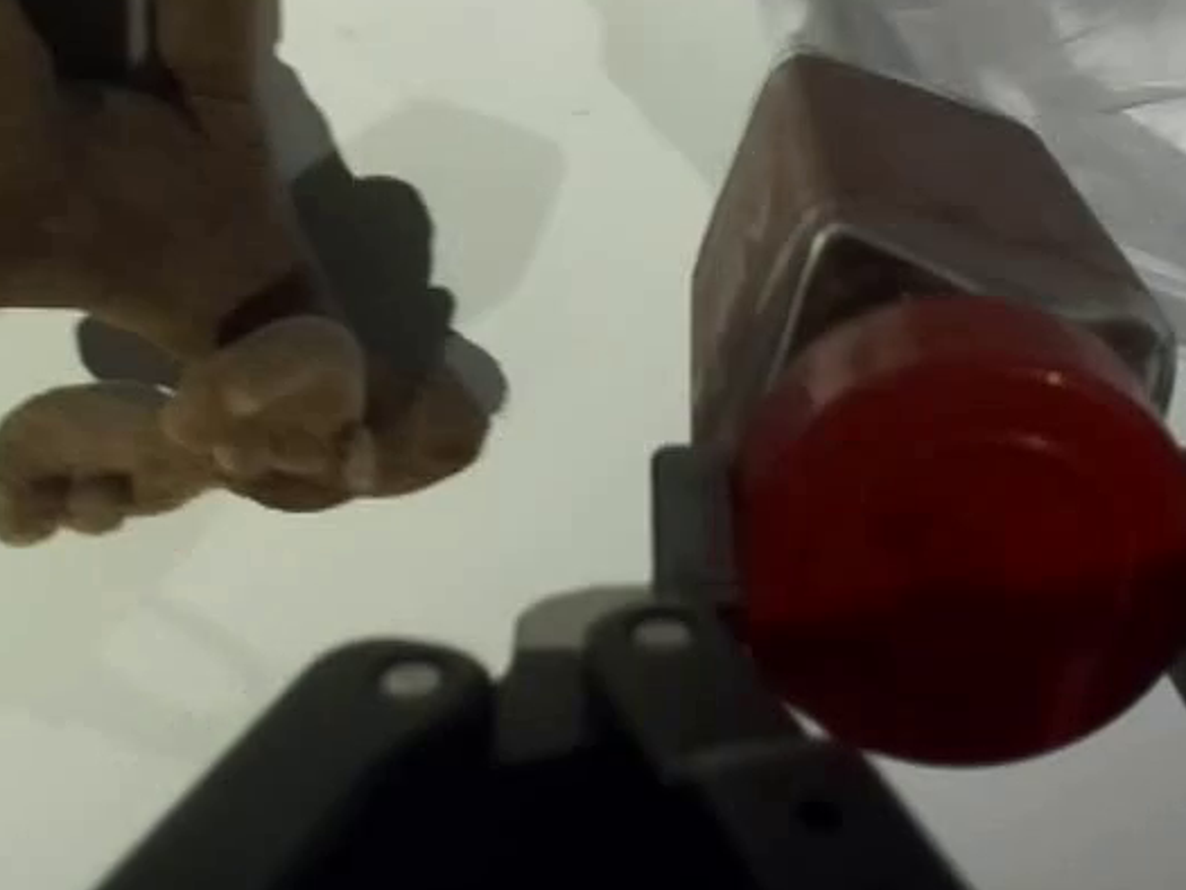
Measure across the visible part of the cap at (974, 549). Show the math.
Real span ≈ 4.3 cm
Edge pixels: (955, 297), (991, 763)
Apparent span = √((991 - 955)² + (763 - 297)²) = 467 px
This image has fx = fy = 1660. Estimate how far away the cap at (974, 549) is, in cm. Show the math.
Depth = focal length × real span / apparent span = 1660 × 4.3 / 467 = 15.3 cm
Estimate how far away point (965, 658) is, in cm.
14.9
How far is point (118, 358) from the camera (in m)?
0.461
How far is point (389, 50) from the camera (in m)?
0.418
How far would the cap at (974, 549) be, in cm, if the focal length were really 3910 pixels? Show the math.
Depth = focal length × real span / apparent span = 3910 × 4.3 / 467 = 36.0 cm
